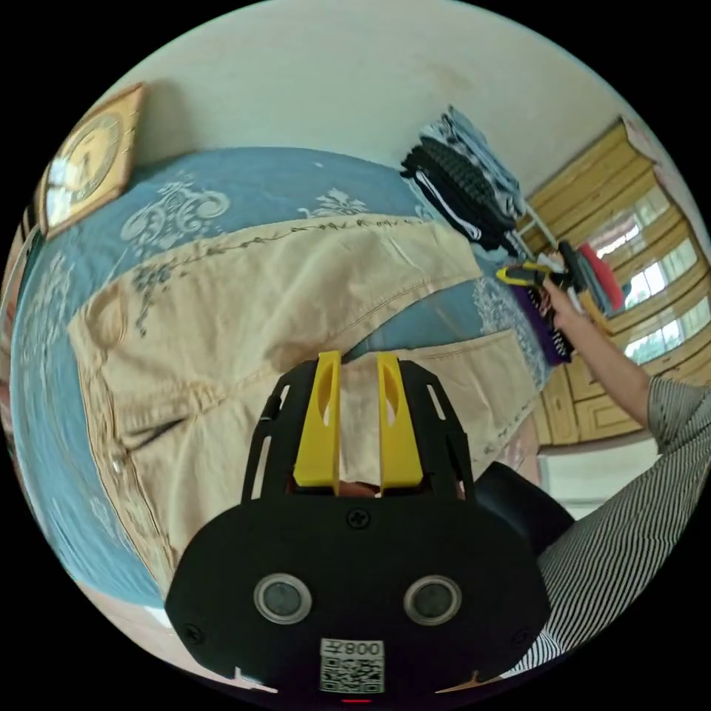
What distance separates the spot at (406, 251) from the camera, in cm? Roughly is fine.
Looks like 55 cm.
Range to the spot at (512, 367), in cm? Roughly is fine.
Roughly 57 cm from the viewpoint.
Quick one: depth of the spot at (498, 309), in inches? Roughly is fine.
Approximately 26 in.
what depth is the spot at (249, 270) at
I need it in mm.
Around 334 mm.
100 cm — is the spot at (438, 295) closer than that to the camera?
yes
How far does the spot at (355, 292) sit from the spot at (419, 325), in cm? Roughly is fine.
~17 cm
